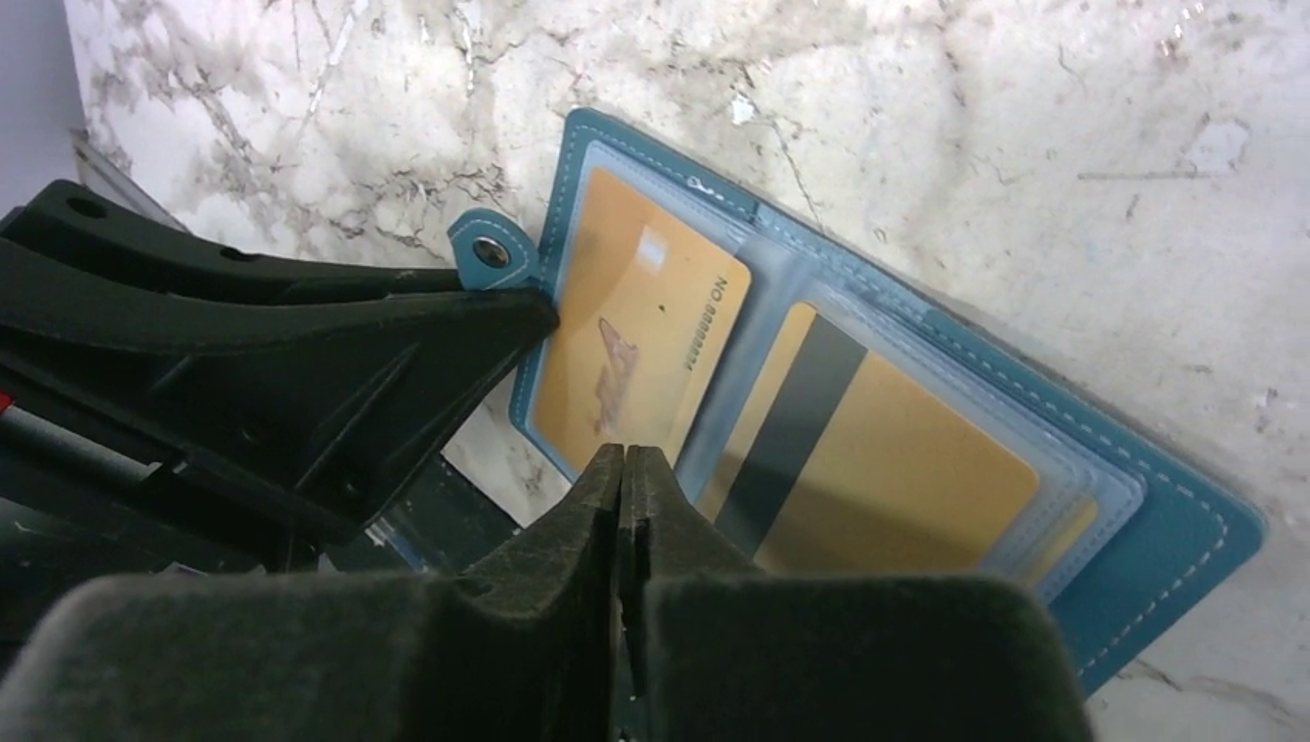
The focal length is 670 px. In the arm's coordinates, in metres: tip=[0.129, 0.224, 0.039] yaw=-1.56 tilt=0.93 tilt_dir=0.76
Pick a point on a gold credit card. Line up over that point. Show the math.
Gold credit card: pixel (652, 294)
Going straight down, the gripper lands at: (694, 432)
Offset right in the image: about -0.015 m
Offset up in the image: about 0.032 m
Image right, in the arm's axes = (cos(yaw), sin(yaw)) = (cos(-1.56), sin(-1.56)) = (0.011, -1.000)
Image up, in the arm's axes = (-sin(yaw), cos(yaw)) = (1.000, 0.011)
Move = offset right * image right + offset up * image up = -0.015 * (0.011, -1.000) + 0.032 * (1.000, 0.011) = (0.032, 0.015) m
New position = tip + move = (0.129, 0.224) + (0.032, 0.015) = (0.161, 0.239) m
Length of the move = sqrt(0.032^2 + 0.015^2) = 0.035 m
Already lined up (within 0.02 m)? 0.035 >= 0.02, so no
